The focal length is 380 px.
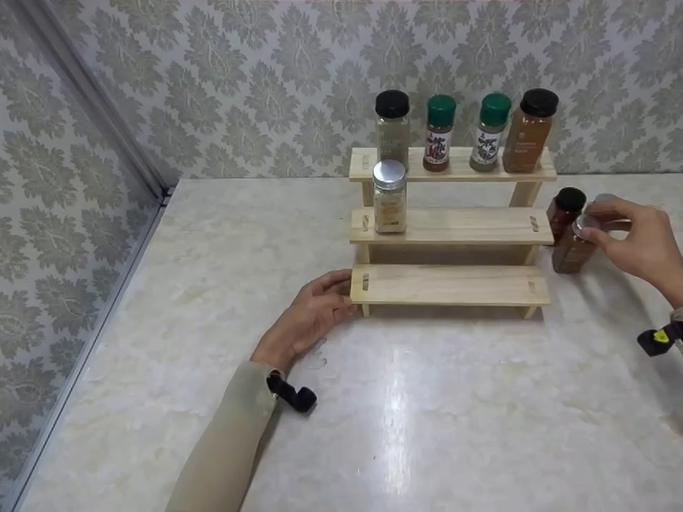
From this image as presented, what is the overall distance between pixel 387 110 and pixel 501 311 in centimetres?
34.6

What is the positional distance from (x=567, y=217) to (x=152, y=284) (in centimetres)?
70.4

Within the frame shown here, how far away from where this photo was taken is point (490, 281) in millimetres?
541

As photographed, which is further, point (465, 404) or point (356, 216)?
point (356, 216)

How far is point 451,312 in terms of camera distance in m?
0.576

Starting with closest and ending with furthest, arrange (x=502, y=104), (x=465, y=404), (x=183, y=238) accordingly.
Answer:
(x=502, y=104)
(x=465, y=404)
(x=183, y=238)

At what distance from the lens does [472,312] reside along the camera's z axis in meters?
0.571

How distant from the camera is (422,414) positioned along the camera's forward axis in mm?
500

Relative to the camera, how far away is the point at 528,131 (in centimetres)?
45.4

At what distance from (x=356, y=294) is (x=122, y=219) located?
1.688ft

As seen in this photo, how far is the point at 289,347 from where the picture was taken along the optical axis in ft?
1.770

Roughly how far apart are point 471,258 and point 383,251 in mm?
155

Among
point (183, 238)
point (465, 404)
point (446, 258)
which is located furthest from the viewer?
point (183, 238)

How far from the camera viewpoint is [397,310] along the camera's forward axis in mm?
590

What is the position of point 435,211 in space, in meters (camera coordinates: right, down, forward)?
(0.143, -0.068, 0.554)

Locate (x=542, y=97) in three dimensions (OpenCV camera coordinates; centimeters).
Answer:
(24.6, -19.4, 43.7)

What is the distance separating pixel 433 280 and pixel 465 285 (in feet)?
0.152

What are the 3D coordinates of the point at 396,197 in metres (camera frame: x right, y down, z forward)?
(0.073, -0.076, 0.484)

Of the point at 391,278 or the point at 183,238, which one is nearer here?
the point at 391,278

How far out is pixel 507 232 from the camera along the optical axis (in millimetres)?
523

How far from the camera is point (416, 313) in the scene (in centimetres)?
58.3

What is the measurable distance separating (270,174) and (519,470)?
678 mm
